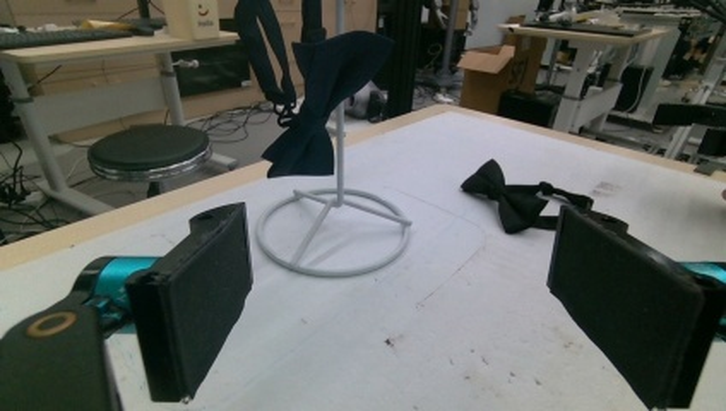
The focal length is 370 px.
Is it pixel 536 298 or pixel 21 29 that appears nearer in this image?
pixel 536 298

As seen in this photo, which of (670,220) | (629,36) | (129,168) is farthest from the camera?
(629,36)

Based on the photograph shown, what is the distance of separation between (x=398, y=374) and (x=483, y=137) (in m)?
0.444

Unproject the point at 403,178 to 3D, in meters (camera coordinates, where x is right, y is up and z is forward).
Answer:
(0.047, 0.031, 0.436)

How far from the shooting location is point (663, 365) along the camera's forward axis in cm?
6.3

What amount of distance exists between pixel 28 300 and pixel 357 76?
26.5 cm

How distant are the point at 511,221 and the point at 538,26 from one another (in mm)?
1885

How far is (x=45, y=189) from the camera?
4.858ft

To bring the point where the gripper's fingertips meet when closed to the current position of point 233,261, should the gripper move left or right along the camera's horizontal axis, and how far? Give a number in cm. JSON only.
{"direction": "left", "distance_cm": 3.9}

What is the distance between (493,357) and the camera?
228 millimetres

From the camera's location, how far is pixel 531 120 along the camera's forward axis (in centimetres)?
209.3

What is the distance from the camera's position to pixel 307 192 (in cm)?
37.3

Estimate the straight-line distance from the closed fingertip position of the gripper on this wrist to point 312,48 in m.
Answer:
0.116

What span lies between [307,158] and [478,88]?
2181mm

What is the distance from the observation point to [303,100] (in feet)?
0.720

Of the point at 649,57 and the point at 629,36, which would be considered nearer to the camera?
the point at 629,36

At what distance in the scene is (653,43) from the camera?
2745mm

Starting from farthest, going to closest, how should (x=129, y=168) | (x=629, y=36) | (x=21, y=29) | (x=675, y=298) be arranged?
1. (x=629, y=36)
2. (x=21, y=29)
3. (x=129, y=168)
4. (x=675, y=298)

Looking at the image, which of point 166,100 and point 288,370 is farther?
point 166,100

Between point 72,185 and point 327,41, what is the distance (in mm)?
1923

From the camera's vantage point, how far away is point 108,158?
3.130ft

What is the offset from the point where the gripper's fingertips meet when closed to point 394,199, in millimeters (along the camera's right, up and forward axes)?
(23, 14, 279)

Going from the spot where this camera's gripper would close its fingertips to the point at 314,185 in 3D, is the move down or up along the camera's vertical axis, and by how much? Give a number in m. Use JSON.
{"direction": "up", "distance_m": 0.029}

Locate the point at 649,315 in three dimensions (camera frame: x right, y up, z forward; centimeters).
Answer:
(5.1, -2.0, 6.6)

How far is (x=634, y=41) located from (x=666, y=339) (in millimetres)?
2063

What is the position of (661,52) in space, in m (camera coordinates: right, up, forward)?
(2.232, 1.147, 2.757)

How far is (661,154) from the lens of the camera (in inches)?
83.54
